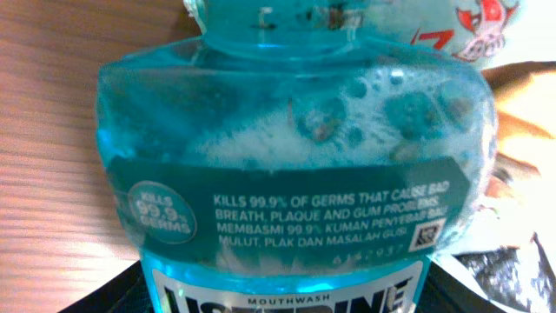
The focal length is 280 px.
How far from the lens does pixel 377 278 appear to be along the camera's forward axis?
0.194ft

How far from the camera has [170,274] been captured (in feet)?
0.199

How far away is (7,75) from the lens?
7.4 cm

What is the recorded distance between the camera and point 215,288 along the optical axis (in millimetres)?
58

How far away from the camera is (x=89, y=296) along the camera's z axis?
0.061 meters

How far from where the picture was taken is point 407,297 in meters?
0.064

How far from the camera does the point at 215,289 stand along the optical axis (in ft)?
0.191

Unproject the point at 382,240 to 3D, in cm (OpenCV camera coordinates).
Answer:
(2.0, 1.7, 5.6)

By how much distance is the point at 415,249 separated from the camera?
0.060 meters

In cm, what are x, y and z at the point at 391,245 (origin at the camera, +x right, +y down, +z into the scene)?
(2.3, 1.8, 5.7)

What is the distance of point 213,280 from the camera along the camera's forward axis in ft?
0.190

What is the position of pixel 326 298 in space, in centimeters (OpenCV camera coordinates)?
(1.0, 2.9, 5.8)
